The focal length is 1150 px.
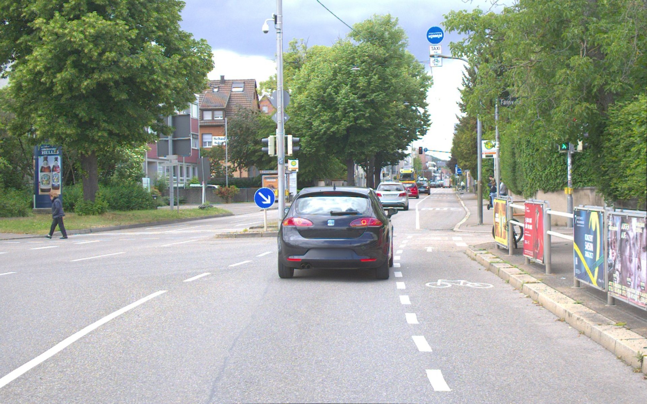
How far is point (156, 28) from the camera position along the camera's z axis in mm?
46376

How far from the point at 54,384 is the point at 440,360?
10.9ft

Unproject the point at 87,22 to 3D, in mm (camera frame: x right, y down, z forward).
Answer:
(-8959, -6678, 44204)

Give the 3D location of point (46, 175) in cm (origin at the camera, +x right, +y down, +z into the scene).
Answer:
(-1404, -111, 5904)

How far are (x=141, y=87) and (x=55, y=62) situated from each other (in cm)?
419

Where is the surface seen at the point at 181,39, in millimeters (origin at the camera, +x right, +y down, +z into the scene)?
(-5824, -6551, 47941)

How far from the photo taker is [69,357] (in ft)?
32.5

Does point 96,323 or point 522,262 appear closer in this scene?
point 96,323

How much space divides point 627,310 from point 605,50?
985 cm

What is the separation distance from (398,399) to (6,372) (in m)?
3.19

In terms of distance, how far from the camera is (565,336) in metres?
11.6

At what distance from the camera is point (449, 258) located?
2262 cm

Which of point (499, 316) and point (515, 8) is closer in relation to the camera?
point (499, 316)

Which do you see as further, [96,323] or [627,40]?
[627,40]

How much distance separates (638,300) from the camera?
11.9 m

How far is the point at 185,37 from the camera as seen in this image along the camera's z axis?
162ft

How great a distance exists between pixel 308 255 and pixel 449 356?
6.94 meters

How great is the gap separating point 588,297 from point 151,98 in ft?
127

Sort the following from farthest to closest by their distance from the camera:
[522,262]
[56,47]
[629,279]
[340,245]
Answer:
[56,47], [522,262], [340,245], [629,279]

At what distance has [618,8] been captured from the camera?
23.5 metres

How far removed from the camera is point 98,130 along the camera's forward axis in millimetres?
45584

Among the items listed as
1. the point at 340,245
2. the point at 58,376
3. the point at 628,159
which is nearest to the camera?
the point at 58,376

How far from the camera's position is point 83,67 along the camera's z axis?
4428 cm
